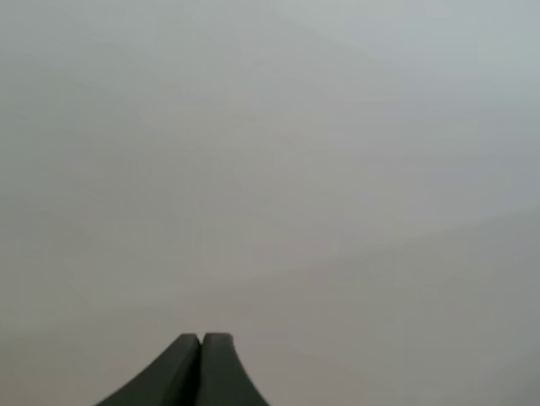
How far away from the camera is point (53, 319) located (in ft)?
1.392

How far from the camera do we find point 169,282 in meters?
0.410

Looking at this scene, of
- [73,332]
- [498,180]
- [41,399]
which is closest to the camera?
[498,180]

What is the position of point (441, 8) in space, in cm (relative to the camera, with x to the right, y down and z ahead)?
(12.9, -14.6, 35.3)

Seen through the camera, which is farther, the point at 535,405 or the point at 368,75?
the point at 535,405

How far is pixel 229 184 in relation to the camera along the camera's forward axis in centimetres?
38.5

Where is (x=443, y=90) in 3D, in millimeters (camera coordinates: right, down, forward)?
(137, -89, 369)

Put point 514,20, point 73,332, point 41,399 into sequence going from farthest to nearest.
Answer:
point 41,399 → point 73,332 → point 514,20

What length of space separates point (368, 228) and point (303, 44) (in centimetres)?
16.1

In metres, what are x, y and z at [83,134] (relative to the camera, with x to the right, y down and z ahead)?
(-0.153, -0.056, 0.371)

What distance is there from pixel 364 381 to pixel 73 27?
1.334ft

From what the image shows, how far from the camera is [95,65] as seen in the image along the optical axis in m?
0.356

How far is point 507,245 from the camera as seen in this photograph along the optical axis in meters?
0.404

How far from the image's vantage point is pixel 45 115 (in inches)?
14.43

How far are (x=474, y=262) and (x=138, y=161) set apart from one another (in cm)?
30.7

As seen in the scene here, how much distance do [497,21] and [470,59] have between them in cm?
3.2

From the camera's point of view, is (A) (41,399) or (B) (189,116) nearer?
(B) (189,116)

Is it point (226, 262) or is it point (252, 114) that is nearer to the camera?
point (252, 114)

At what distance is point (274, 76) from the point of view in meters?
0.362

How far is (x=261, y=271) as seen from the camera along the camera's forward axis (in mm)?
408

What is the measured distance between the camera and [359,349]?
431 mm

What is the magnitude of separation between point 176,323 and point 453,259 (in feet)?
0.857

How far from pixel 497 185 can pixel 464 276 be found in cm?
8.5
